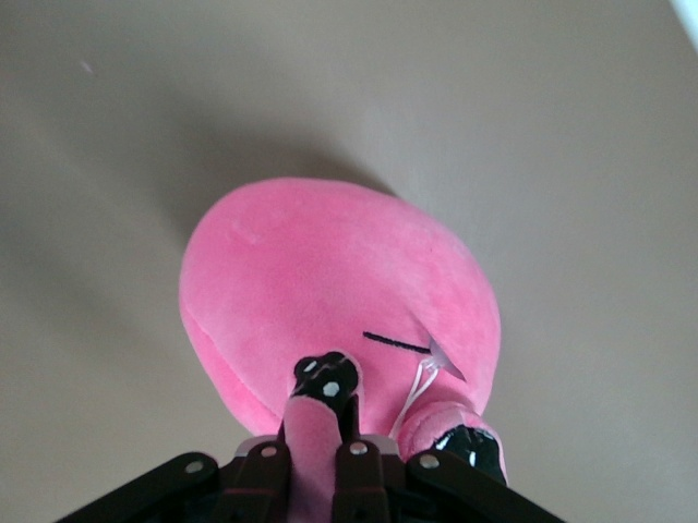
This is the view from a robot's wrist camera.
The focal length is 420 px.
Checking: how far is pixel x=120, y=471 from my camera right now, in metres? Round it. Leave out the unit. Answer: 0.40
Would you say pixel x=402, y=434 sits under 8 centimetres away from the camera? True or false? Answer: False.
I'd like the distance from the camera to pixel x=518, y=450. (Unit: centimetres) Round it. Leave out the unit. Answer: 41
